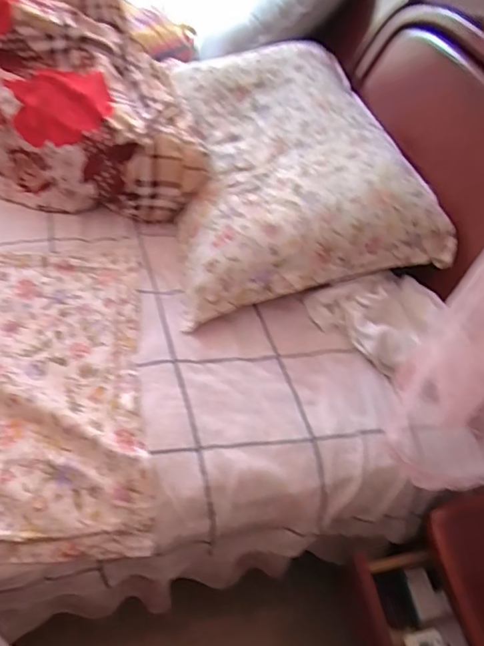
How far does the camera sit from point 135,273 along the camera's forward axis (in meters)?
0.856

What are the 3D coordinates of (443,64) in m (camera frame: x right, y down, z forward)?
(0.421, -0.541, 1.037)

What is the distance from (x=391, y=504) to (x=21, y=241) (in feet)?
2.422

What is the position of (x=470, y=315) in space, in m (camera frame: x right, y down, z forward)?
(0.233, -0.007, 0.505)

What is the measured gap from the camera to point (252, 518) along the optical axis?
66.1 centimetres

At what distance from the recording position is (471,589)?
29.29 inches

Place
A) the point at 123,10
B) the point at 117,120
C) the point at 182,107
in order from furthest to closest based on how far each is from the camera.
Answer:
the point at 123,10 > the point at 182,107 > the point at 117,120

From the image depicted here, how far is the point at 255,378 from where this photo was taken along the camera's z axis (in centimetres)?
73.4

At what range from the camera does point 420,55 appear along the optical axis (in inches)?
40.47

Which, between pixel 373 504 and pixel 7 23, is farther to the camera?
pixel 7 23

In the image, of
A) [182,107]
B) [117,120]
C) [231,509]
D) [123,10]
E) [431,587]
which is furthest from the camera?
[123,10]

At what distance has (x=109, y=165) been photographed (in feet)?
2.806

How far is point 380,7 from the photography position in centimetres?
112.3

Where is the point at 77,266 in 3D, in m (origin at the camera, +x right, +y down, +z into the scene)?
(-0.279, -0.095, 0.840)

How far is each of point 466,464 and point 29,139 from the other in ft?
2.936

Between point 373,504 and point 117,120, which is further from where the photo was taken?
point 117,120

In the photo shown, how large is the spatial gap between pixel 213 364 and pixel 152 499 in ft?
0.701

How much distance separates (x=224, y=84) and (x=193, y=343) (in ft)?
1.893

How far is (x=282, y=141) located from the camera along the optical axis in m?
0.949

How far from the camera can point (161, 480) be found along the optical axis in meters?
0.640

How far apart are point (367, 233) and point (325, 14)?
0.648m

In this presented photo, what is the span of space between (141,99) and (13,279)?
43.1 cm

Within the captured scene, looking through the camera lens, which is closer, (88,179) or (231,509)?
(231,509)
